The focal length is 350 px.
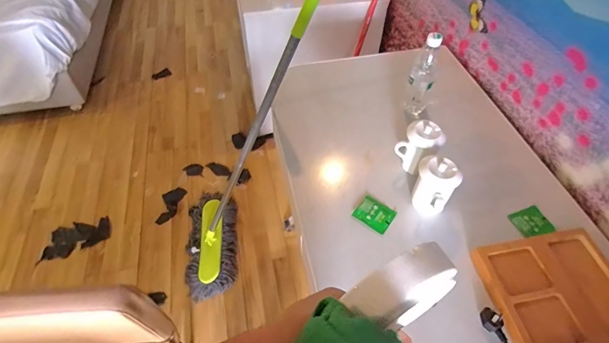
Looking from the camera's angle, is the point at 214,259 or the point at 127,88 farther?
the point at 127,88

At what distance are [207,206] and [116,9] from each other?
1111mm

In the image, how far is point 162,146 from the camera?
1.405 meters

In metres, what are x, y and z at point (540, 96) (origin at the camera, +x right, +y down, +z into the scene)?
(0.494, -0.158, 0.710)

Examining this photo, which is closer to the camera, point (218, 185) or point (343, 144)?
point (343, 144)

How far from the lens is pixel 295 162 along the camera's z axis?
0.718 meters

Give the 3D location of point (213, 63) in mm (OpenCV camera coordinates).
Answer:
(-434, -518, 1654)

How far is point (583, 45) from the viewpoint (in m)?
0.603

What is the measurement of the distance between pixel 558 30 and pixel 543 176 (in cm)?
28.6

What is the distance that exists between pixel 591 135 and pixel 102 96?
63.98 inches

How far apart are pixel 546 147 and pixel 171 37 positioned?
1623 millimetres

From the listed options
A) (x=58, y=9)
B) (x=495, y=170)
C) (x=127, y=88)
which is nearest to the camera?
(x=495, y=170)

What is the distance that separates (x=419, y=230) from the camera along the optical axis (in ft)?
2.169

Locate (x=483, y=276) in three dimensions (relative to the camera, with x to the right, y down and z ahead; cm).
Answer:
(30.2, 17.6, 58.8)

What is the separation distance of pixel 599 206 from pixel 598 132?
141 millimetres

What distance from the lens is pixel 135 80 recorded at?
1.535 metres

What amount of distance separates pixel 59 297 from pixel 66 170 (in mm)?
816

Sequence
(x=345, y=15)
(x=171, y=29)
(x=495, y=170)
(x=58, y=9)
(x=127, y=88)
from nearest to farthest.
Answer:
(x=495, y=170)
(x=345, y=15)
(x=58, y=9)
(x=127, y=88)
(x=171, y=29)

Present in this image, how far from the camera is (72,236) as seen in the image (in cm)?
120.0

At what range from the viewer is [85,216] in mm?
1232

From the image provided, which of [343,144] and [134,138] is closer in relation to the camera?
[343,144]

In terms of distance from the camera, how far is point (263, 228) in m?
1.300

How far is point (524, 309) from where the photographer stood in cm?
55.2
